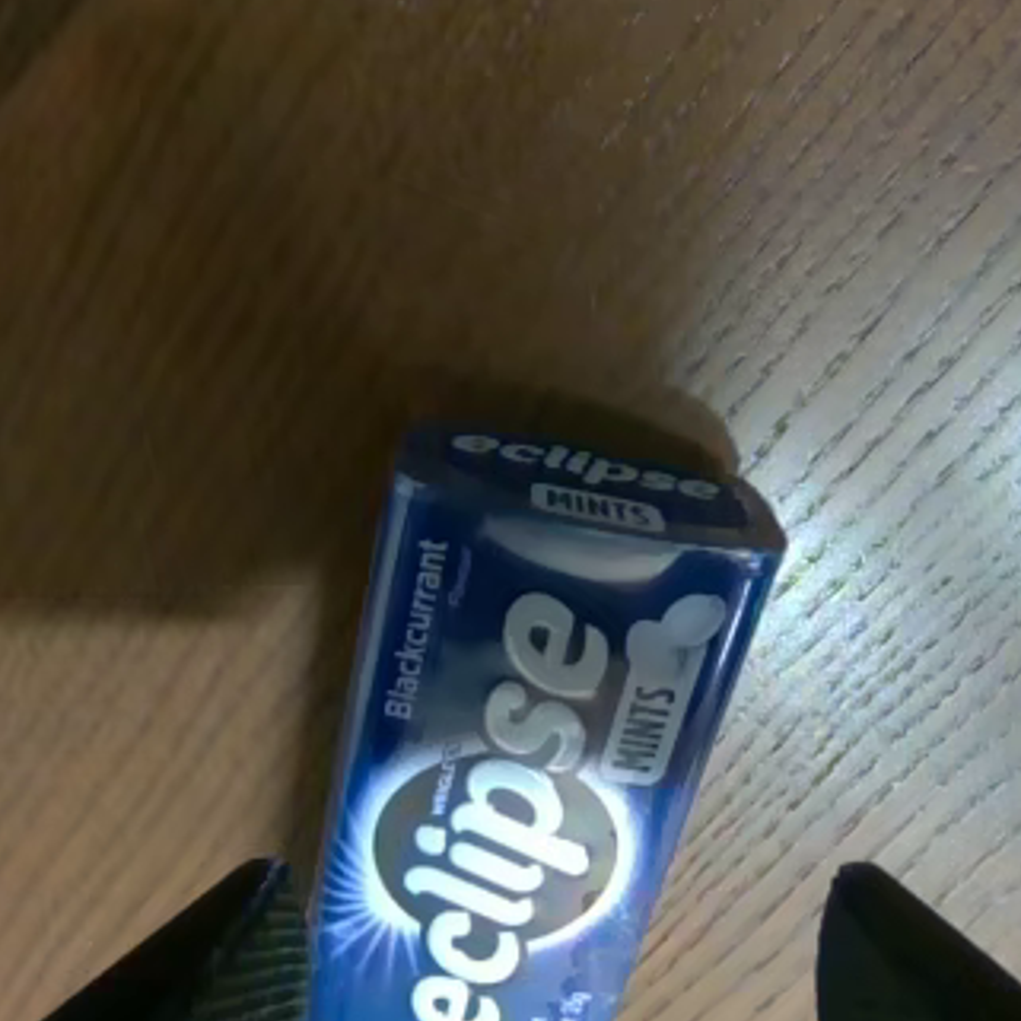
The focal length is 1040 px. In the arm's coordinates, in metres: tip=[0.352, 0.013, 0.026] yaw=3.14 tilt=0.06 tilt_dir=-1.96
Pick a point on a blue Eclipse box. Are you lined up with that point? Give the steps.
Blue Eclipse box: pixel (570, 574)
Where the gripper would land: (541, 809)
Error right in the image ≈ 0.003 m
Error up in the image ≈ 0.028 m
Image right, in the arm's axes = (cos(yaw), sin(yaw)) = (cos(3.14), sin(3.14)) = (-1.000, 0.002)
Image up, in the arm's axes = (-sin(yaw), cos(yaw)) = (-0.002, -1.000)
Move = error right × image right + error up × image up = 0.003 × (-1.000, 0.002) + 0.028 × (-0.002, -1.000) = (-0.003, -0.028) m
Goal = tip + move = (0.352, 0.013) + (-0.003, -0.028) = (0.349, -0.015) m
Distance to move = √((-0.003)² + (-0.028)²) = 0.028 m
Lined up (within 0.02 m)? 0.028 ≥ 0.02, so no
